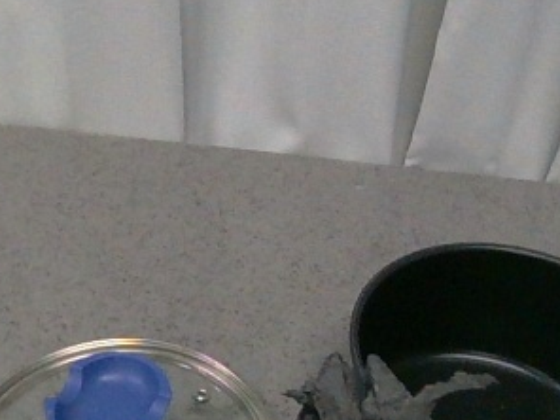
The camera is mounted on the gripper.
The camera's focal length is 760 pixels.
what depth is the spot at 284,38 at
Answer in cm. Answer: It's 62.0 cm away.
How far is the spot at 543,392 from me, looking through this camera in cm? Answer: Roughly 44.2 cm.
Give the depth of the spot at 500,241 relative to the camera. Answer in cm. Answer: Depth: 58.5 cm.
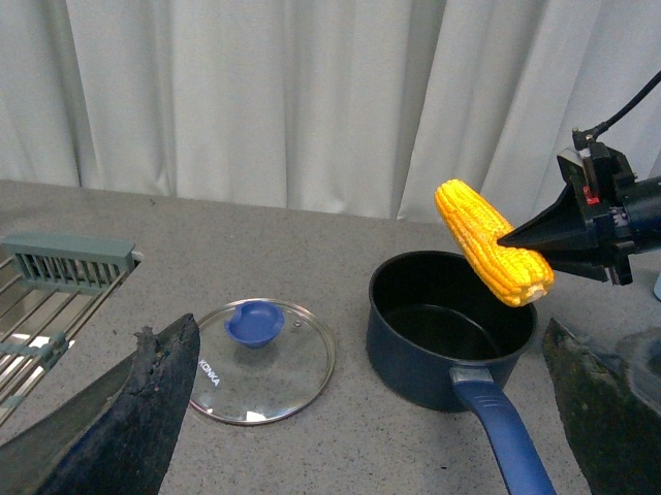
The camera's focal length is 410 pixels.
what depth is the spot at 382,91 at
Answer in cm. Answer: It's 60.1 cm away.
How far is the spot at 438,152 from me, looking through this camera in cm? Answer: Roughly 64.1 cm.
Give the depth of the spot at 316,283 relative to the camera. Answer in cm. Answer: Depth: 56.4 cm.
